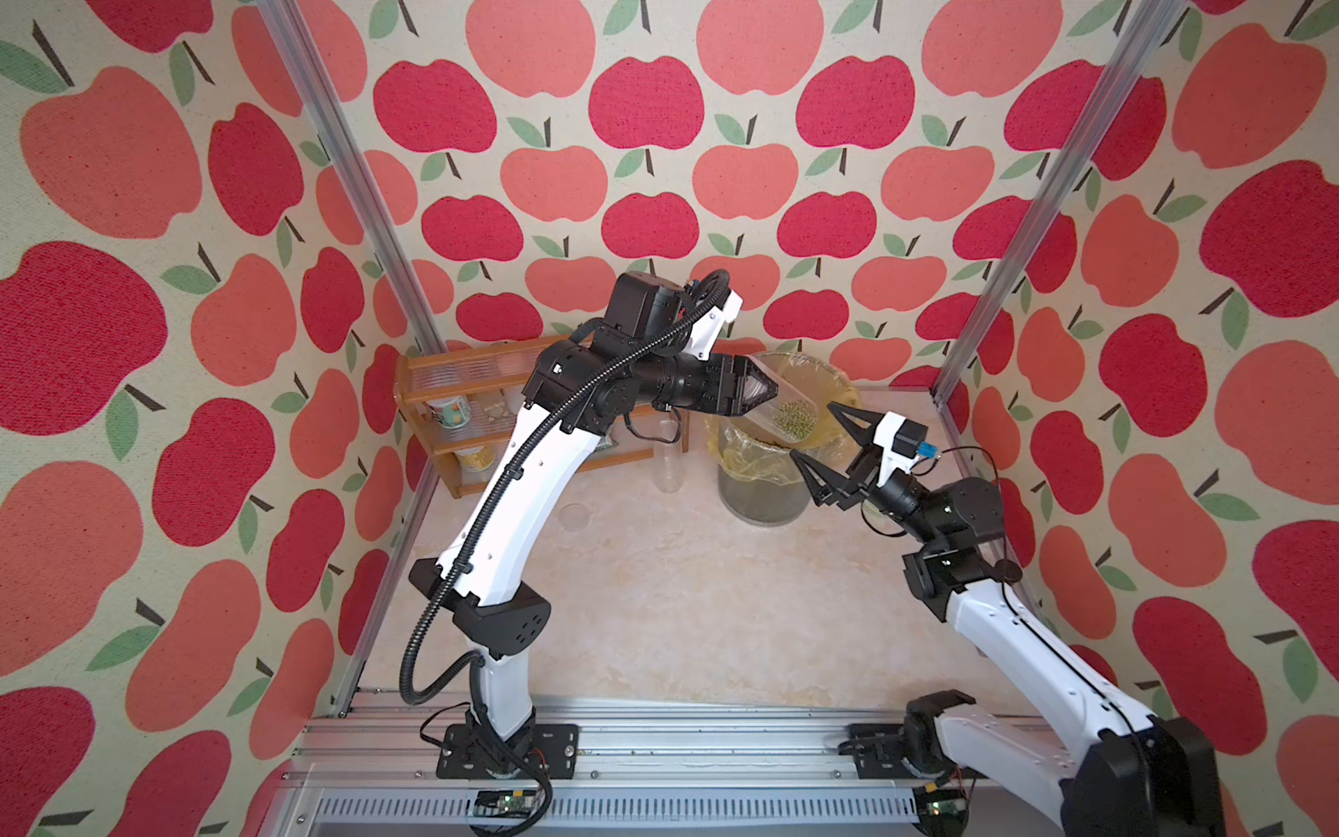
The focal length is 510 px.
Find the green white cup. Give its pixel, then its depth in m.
(455, 412), 0.929 m
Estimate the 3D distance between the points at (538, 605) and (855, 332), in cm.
93.1
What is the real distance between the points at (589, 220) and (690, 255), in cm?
20.6
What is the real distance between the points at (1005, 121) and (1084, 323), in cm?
35.6
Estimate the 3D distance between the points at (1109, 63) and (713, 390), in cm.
82.1
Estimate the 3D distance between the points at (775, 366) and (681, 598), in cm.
44.9
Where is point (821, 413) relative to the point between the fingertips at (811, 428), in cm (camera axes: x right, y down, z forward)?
1.3, -2.0, 0.1
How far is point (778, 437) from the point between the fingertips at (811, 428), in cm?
4.3
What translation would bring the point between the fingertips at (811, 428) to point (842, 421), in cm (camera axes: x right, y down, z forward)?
4.9, -1.0, 2.5
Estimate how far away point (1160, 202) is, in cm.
70.9
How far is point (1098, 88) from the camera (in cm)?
78.0
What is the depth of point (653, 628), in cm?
87.9
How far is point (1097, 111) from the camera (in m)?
0.78
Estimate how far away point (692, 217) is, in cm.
96.2
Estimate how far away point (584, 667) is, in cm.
83.5
